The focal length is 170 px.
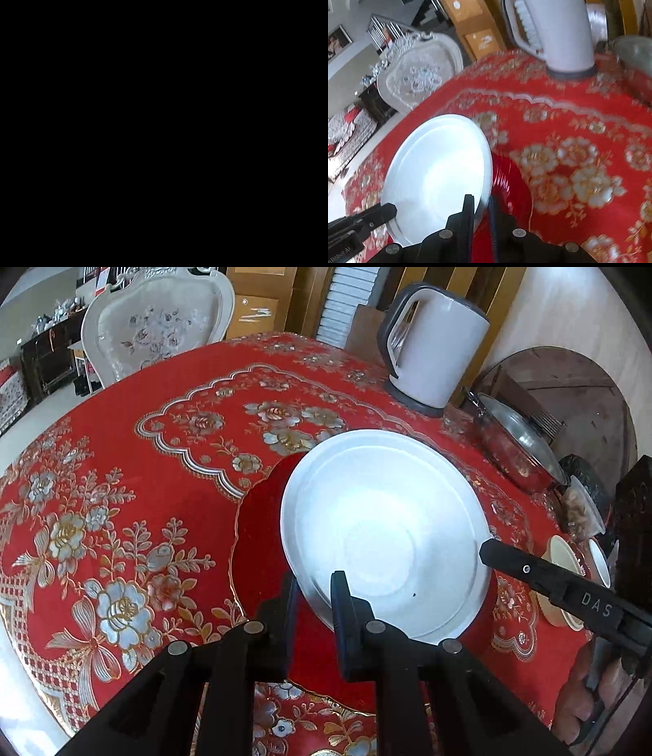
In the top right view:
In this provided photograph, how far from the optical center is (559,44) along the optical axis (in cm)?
32.9

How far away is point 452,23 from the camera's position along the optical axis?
126.63 inches

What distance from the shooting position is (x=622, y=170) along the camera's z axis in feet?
0.592

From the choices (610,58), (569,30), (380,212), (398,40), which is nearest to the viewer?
(380,212)

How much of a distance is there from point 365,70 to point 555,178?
440.7 cm

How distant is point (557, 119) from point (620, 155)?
130mm

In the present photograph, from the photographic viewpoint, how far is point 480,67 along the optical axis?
0.641 metres

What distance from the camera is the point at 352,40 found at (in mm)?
2708

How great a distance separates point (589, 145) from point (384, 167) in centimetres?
47.5

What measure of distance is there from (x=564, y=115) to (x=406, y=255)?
30.5cm

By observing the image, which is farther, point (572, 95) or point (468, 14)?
point (468, 14)

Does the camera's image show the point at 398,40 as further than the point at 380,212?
Yes

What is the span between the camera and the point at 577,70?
35.2 centimetres

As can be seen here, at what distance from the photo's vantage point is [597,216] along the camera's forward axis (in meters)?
0.156

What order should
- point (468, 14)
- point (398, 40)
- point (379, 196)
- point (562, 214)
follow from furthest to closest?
point (468, 14), point (398, 40), point (379, 196), point (562, 214)

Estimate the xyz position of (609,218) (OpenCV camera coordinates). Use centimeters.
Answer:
(14.1, 9.4, 14.7)

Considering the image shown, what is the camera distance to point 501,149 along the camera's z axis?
11.40 inches

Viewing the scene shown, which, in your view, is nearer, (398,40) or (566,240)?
(566,240)

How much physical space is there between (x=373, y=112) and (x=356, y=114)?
46.1cm

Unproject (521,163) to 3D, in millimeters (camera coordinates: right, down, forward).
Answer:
(48, 47, 254)

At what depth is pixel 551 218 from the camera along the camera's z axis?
0.178m

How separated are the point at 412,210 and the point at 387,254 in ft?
0.499

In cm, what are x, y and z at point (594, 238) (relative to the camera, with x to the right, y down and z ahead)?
(12.0, 11.2, 13.9)
